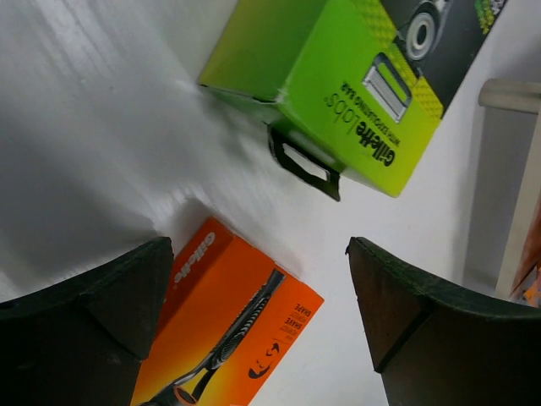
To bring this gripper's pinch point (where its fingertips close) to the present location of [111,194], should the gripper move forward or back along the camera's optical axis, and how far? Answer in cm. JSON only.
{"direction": "back", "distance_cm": 1.8}

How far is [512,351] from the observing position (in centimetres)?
5.2

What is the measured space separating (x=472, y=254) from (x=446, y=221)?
13.7 centimetres

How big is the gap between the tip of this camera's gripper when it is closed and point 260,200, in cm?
3.7

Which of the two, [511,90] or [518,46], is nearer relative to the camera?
[511,90]

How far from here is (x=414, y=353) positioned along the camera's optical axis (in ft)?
0.276

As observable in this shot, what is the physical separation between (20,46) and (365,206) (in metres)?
0.212

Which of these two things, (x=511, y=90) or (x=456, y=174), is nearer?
(x=511, y=90)

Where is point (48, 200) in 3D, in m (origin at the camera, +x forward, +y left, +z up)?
(0.119, 0.081, 0.003)

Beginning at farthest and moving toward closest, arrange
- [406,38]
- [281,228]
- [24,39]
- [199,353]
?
[281,228], [199,353], [406,38], [24,39]

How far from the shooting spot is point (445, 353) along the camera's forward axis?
0.228 feet

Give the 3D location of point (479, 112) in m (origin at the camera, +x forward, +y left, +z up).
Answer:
(0.300, -0.190, 0.088)

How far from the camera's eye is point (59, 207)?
0.400 ft

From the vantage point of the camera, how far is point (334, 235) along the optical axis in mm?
236

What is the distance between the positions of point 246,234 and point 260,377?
0.091m

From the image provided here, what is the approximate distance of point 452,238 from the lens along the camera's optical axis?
1.240 ft

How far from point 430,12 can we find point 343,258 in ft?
0.567

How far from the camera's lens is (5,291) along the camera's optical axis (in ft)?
0.400

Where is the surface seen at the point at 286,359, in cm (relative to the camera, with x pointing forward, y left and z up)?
(26.1, -1.1, -12.0)

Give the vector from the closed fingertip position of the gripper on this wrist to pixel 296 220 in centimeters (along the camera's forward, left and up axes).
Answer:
(5.5, -2.0, 0.8)

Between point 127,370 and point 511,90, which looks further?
point 511,90

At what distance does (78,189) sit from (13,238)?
2.7 cm

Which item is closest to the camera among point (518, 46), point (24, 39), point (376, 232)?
point (24, 39)

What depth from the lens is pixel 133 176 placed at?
0.134m

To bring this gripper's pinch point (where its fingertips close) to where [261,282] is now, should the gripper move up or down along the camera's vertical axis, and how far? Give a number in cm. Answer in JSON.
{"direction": "down", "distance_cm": 2.2}

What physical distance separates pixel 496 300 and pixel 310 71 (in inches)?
3.14

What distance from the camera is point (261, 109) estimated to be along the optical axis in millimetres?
114
